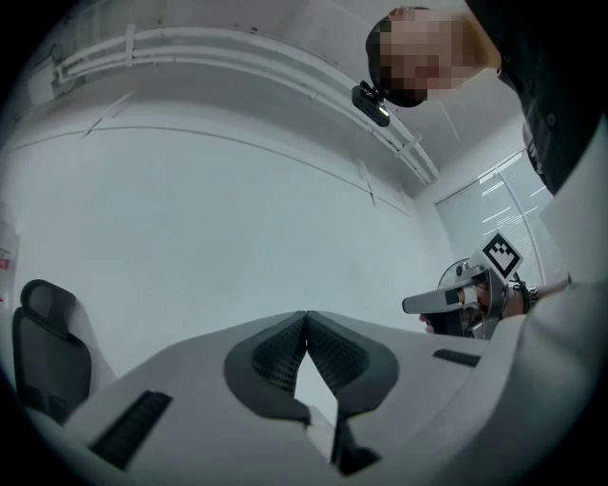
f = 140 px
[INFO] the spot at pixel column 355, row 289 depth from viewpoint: 75.6 cm
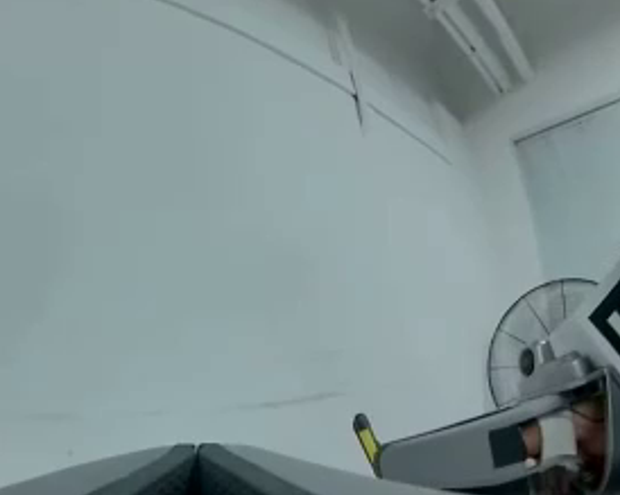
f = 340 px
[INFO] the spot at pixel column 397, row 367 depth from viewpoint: 113.1 cm
